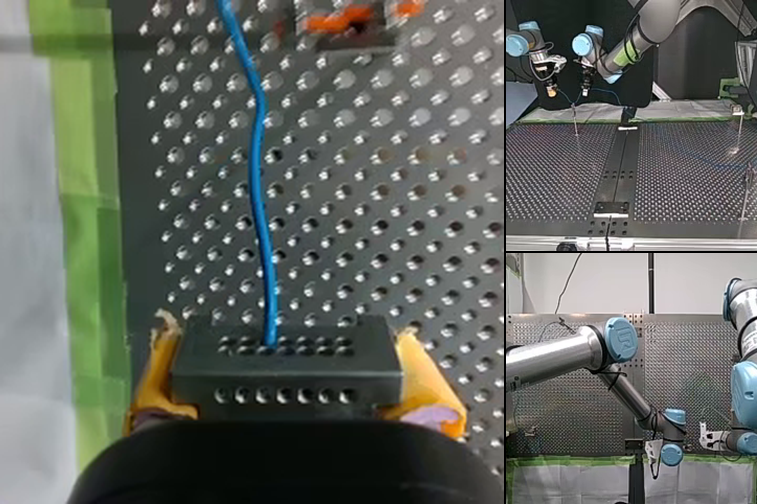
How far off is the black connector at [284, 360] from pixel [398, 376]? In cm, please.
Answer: 2.0
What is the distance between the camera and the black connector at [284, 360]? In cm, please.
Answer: 11.2
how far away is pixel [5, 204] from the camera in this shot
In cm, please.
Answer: 42.4
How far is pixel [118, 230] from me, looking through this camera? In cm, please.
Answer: 40.0
